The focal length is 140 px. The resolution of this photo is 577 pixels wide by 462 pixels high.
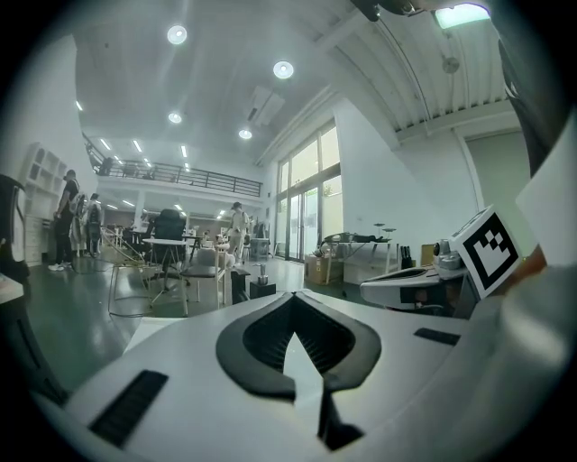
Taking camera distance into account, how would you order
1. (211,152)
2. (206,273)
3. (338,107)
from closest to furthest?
(206,273)
(338,107)
(211,152)

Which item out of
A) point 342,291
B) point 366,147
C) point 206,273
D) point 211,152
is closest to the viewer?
point 206,273

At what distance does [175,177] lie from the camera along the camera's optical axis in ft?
14.502

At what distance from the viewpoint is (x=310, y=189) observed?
4.142 meters

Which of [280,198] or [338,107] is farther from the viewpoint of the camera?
[280,198]

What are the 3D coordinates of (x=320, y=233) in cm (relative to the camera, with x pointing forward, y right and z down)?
(366.3, 83.9, 12.2)

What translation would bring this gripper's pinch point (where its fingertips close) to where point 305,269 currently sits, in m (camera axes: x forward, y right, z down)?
(2.412, 0.285, 0.721)

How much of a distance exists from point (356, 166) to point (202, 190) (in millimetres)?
5415

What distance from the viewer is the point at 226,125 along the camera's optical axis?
4548 millimetres

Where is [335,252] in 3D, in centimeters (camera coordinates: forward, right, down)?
(246.8, 86.6, 44.2)

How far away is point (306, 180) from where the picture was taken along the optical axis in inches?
166.95

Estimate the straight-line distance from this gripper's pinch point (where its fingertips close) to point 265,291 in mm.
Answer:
312

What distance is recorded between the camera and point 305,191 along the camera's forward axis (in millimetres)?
4335

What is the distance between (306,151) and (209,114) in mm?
4118

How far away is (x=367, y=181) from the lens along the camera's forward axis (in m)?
2.338

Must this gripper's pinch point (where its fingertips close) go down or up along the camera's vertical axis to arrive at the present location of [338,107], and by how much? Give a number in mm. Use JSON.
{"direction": "up", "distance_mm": 3339}

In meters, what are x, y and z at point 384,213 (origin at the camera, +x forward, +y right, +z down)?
(2.065, 1.631, -0.265)

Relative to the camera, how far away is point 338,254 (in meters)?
2.475

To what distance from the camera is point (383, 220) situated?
6.813 feet

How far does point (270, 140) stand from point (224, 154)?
7.188 feet

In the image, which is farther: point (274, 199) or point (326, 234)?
point (274, 199)

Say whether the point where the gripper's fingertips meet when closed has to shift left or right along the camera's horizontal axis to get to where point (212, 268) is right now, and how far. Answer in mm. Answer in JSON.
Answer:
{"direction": "left", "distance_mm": 802}

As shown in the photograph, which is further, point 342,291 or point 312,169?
point 312,169

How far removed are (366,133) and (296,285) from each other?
10.802ft

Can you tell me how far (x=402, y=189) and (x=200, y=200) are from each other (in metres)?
6.413

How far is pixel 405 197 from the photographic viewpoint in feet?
5.808

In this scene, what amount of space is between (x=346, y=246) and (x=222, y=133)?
674.1 centimetres
